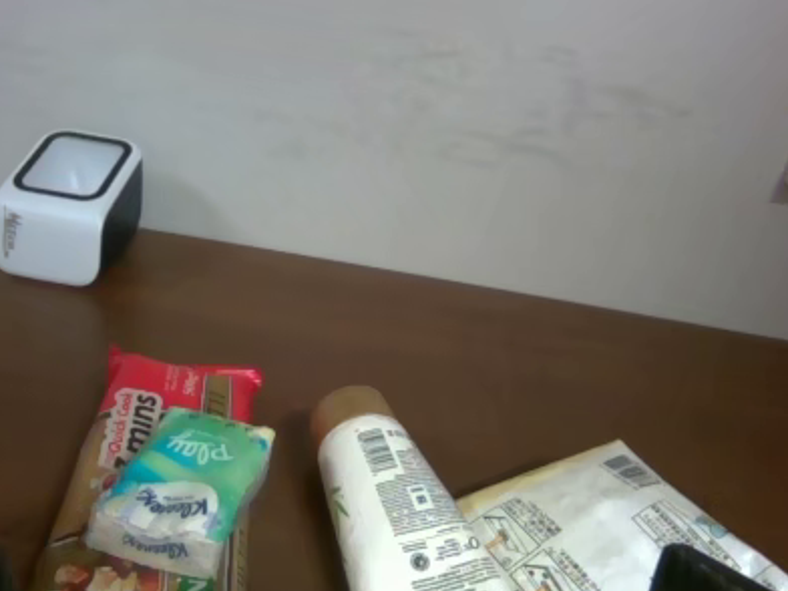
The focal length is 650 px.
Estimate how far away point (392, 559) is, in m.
0.273
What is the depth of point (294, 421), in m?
0.406
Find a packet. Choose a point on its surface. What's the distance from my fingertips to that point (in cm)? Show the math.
Where the fingertips would meet: at (326, 576), depth ≈ 9.5 cm
Packet: at (161, 523), depth ≈ 23.9 cm
Ahead = object depth - fingertip depth = 23.9 - 9.5 = 14.4 cm
Right of the fingertips ≈ -6.1 cm
Down from the fingertips ≈ 3.4 cm
Total distance = √(ahead² + right² + down²) = √(14.4² + (-6.1)² + 3.4²) = 16.0 cm
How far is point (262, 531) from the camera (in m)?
0.323
